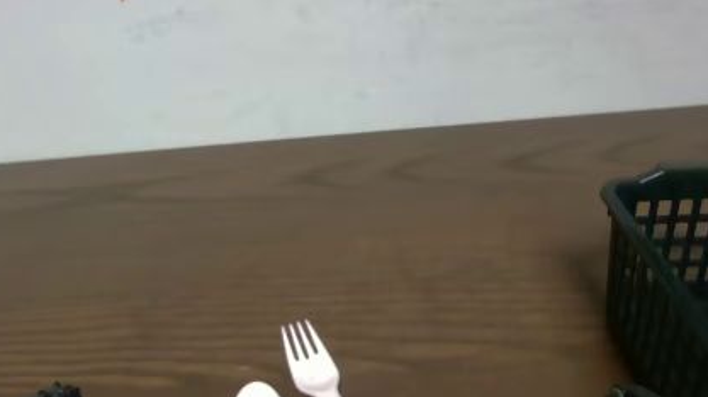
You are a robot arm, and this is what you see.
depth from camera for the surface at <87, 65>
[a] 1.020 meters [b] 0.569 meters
[b] 0.569 meters
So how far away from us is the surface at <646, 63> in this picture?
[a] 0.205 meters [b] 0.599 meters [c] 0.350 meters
[b] 0.599 meters
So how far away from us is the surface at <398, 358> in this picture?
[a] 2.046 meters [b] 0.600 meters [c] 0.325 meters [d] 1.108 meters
[c] 0.325 meters
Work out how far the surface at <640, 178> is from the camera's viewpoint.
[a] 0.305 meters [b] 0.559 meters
[a] 0.305 meters
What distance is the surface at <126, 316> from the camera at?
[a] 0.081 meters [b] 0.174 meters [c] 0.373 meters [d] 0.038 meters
[c] 0.373 meters
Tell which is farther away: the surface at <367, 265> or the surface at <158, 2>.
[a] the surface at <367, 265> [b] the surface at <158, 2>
[b] the surface at <158, 2>
